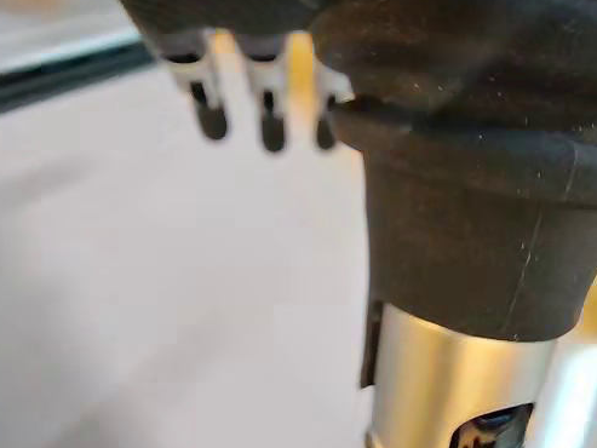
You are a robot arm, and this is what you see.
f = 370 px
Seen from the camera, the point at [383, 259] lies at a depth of 7.3 cm.
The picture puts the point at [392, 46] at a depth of 6.3 cm.
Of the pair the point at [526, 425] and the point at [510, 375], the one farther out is the point at [526, 425].
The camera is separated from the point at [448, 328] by 6.7 cm.
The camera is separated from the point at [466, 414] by 7.1 cm.
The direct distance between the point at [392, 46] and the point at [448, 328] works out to 5.0 cm.
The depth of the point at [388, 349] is 7.8 cm.
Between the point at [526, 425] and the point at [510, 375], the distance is 3.6 cm.
